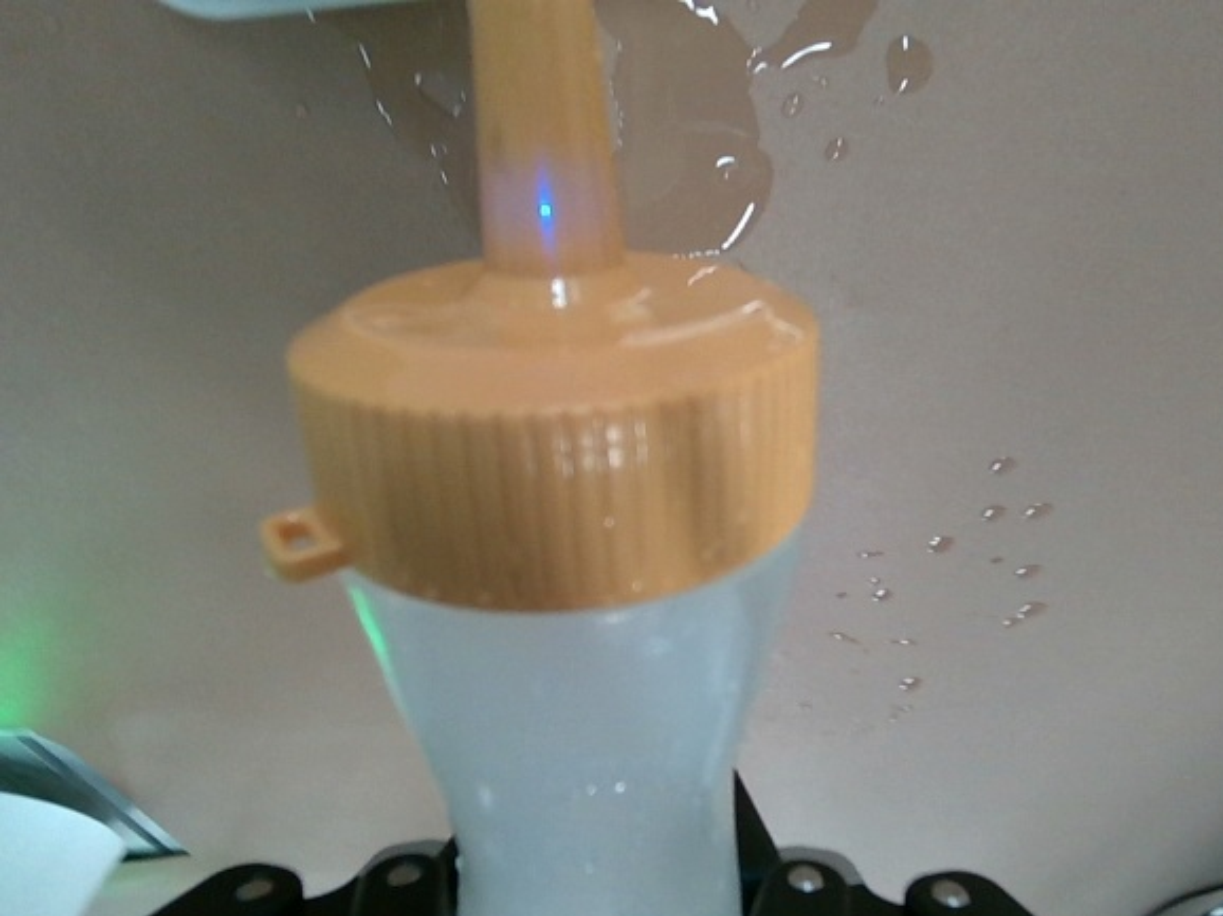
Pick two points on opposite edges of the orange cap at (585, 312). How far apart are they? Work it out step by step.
Actual size ≈ 13.8 cm
Opposite edges: (385, 281), (816, 348)
Apparent size = sqrt((816 - 385)^2 + (348 - 281)^2) = 436 px
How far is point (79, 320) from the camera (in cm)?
25.6
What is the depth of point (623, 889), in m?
0.12
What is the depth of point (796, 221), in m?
0.25
